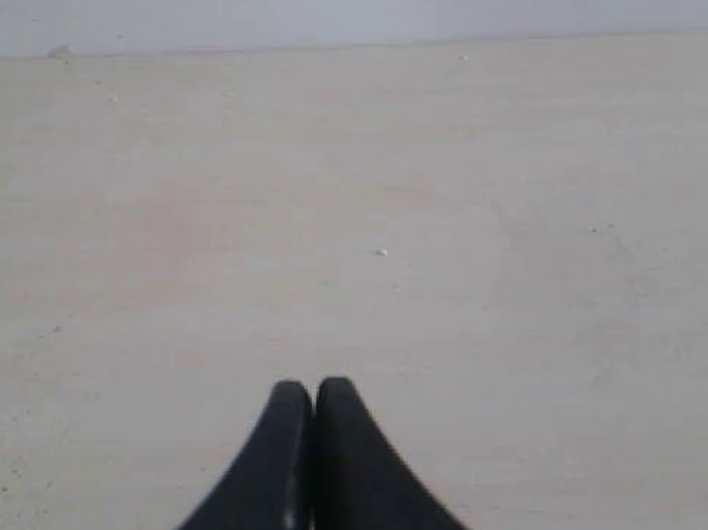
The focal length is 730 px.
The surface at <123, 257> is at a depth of 0.425 m.
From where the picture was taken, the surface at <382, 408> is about 0.340 m away.
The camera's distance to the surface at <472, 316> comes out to 0.385 m.
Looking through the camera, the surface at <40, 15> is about 0.622 m away.
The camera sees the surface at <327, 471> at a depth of 0.092 m.
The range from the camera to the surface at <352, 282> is 0.406 m.
